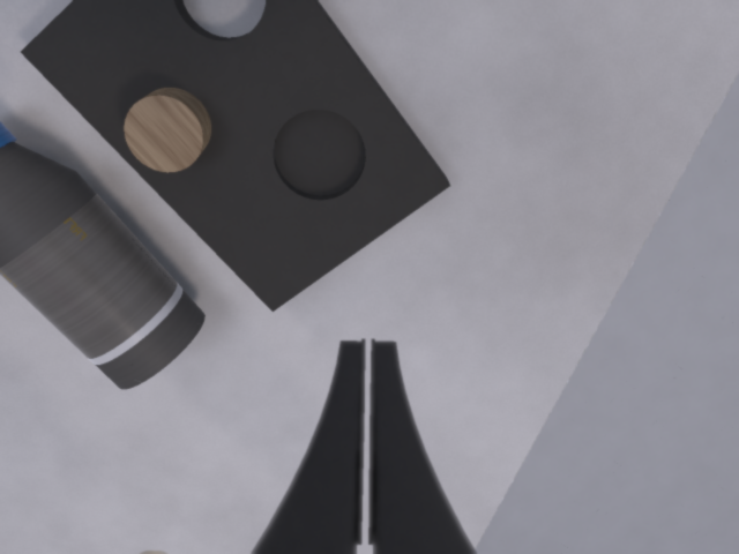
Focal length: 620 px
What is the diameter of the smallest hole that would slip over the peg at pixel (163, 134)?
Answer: ~1.1 inches
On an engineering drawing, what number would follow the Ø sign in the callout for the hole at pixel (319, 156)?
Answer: ~1.4 inches
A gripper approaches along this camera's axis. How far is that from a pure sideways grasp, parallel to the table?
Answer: ~63 deg
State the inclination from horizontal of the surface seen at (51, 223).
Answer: ~40 deg
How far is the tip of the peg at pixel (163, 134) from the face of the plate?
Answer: ~0.6 inches
